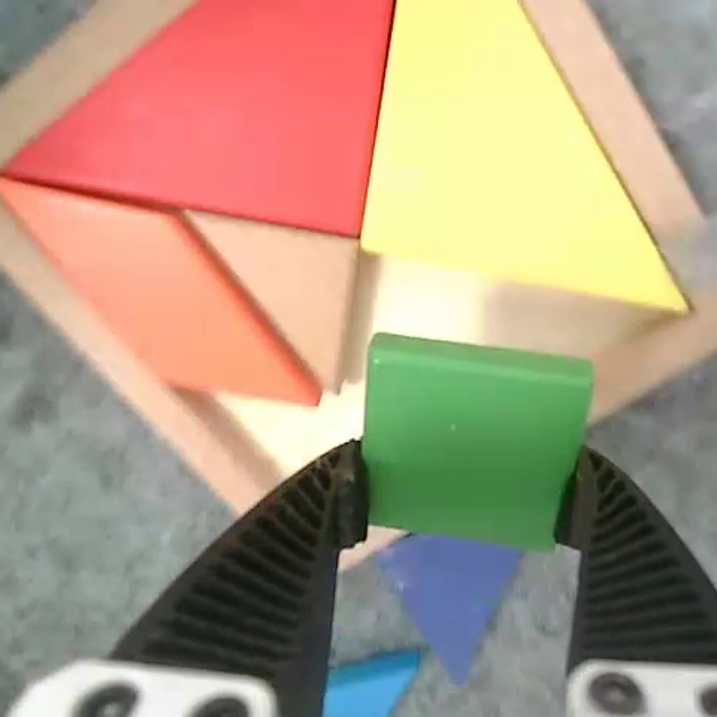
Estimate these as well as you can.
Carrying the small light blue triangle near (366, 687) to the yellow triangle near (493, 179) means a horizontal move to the right in the frame.
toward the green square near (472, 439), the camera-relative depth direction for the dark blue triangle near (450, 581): closer
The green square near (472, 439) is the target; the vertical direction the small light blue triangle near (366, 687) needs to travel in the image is up.
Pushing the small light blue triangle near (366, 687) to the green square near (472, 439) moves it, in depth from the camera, closer
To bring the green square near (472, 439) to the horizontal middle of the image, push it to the left.
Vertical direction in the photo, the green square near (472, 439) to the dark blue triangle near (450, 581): down.
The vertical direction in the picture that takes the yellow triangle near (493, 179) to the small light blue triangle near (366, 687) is down.
